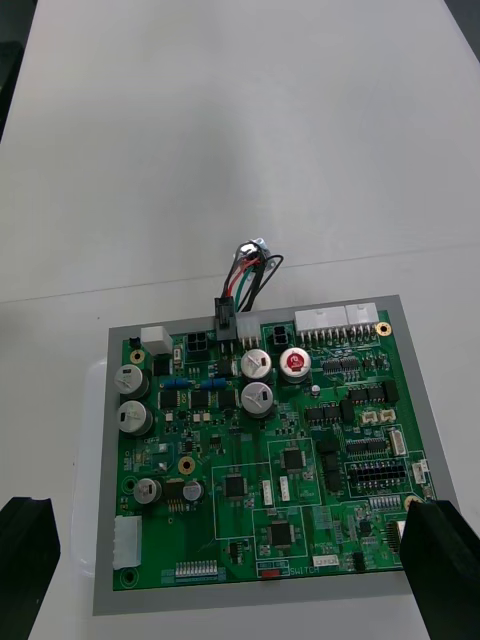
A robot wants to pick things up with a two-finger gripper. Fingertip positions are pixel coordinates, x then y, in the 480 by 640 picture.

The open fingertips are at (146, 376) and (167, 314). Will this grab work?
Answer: Yes

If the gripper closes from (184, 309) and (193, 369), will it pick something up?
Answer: No

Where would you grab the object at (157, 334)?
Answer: [[156, 310], [165, 381]]

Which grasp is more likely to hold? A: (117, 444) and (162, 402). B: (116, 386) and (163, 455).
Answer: A

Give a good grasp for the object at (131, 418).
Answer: [[96, 426], [181, 412]]

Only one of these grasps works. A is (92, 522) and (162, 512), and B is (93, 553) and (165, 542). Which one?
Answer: B

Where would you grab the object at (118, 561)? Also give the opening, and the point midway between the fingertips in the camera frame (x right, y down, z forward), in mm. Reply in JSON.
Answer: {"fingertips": [[97, 547], [160, 535]], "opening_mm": 36, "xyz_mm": [-58, 120, 213]}

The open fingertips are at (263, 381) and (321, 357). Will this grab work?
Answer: No

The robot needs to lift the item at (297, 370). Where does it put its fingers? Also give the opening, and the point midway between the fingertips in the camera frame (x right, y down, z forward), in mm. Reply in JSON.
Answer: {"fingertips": [[276, 347], [316, 391]], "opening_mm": 36, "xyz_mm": [37, 29, 239]}

